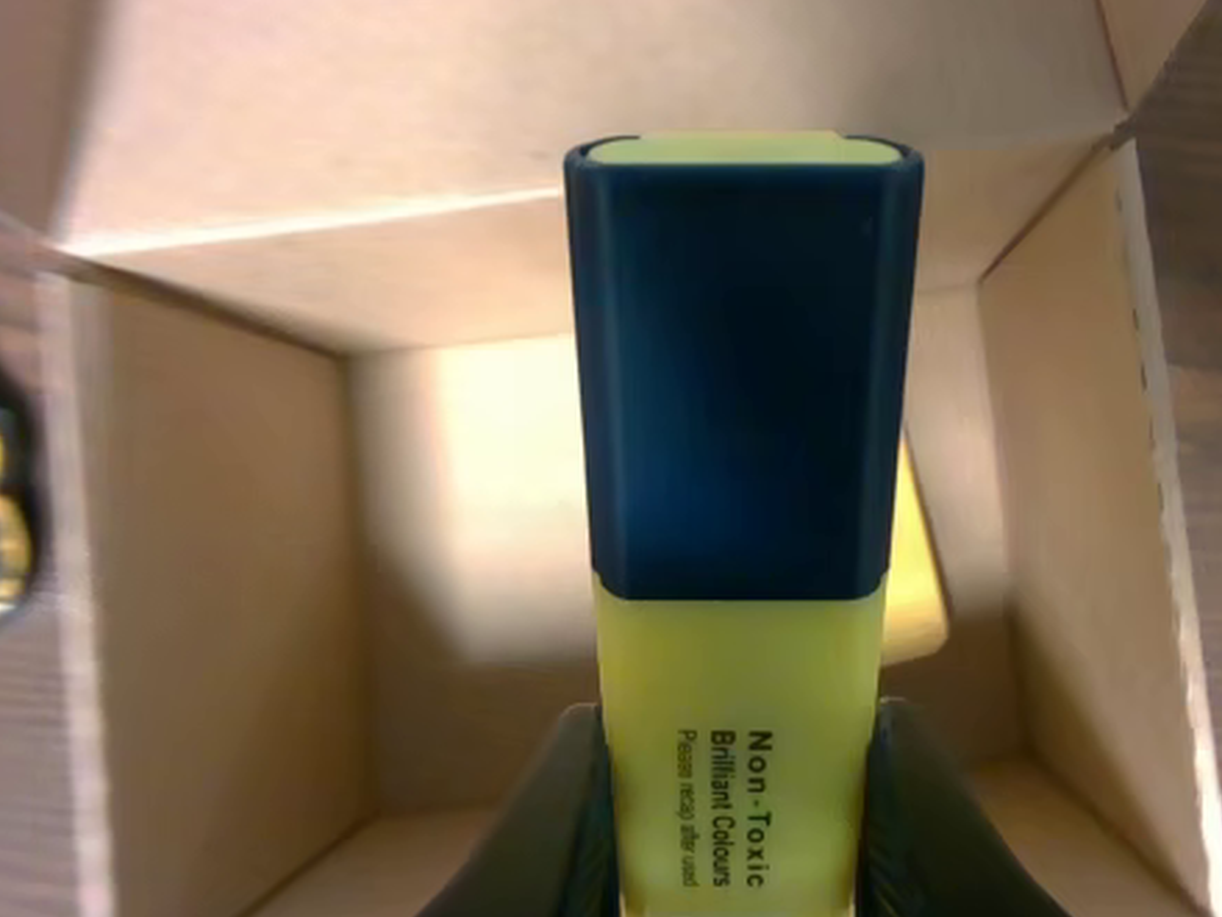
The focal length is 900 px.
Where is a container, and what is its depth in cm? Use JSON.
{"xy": [209, 618], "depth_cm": 18.7}
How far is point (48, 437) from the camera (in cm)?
26.1
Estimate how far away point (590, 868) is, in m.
0.07
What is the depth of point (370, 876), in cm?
20.4
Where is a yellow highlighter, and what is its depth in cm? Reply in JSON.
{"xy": [737, 687], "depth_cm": 7.5}
